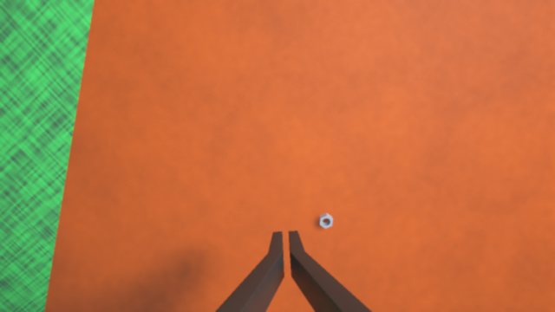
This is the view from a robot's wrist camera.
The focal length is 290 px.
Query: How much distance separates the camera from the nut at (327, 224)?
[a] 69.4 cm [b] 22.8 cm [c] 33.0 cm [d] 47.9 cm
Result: [b]
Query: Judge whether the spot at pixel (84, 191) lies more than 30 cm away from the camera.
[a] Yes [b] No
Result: [b]
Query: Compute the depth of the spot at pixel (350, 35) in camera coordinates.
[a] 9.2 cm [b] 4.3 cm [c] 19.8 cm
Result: [c]
